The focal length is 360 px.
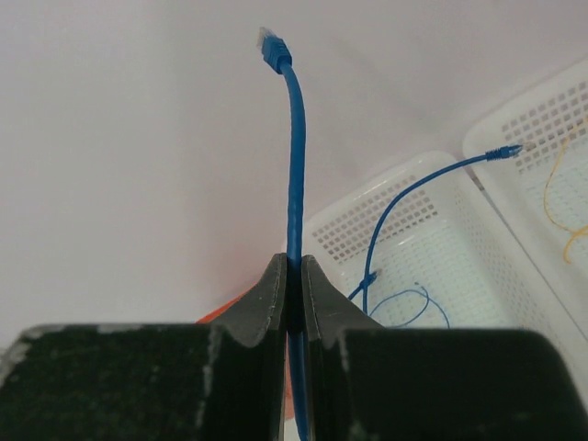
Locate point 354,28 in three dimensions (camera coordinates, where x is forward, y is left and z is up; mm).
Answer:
(356, -56, 195)

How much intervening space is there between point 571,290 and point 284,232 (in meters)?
0.37

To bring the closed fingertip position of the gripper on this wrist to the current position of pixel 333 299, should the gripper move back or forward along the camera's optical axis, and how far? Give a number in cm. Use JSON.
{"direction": "back", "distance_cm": 5.3}

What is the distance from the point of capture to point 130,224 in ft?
1.69

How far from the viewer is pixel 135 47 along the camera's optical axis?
346 millimetres

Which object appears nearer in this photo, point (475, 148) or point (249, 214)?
point (475, 148)

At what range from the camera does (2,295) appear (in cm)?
60.3

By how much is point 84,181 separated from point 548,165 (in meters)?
0.58

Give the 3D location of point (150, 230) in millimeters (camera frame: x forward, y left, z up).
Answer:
(527, 218, -11)

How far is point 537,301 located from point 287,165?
0.31 m

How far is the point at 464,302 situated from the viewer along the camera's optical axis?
426 mm

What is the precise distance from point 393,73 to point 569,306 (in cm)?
28.0

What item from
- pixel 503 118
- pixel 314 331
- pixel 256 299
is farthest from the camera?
pixel 503 118

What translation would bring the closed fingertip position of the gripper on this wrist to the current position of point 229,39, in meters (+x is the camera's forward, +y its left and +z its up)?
(0.201, 0.066, 0.197)

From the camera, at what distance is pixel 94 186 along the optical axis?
46.0cm

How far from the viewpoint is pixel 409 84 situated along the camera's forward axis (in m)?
0.41

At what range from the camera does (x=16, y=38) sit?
328mm

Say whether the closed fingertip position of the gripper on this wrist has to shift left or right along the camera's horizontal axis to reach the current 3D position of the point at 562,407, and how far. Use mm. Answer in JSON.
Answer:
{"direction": "right", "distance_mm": 23}

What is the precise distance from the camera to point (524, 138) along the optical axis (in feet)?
1.39

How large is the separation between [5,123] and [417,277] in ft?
1.70

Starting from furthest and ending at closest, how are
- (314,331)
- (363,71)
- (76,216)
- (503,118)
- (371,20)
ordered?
(76,216), (503,118), (363,71), (371,20), (314,331)

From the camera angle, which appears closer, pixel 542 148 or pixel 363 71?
pixel 363 71

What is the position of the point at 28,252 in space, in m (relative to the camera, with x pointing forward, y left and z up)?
(0.533, 0.406, -0.044)

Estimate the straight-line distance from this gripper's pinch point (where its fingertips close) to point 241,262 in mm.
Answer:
468

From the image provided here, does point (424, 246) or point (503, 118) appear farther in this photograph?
point (424, 246)

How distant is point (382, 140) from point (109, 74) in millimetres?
318

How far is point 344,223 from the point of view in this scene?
0.51 m
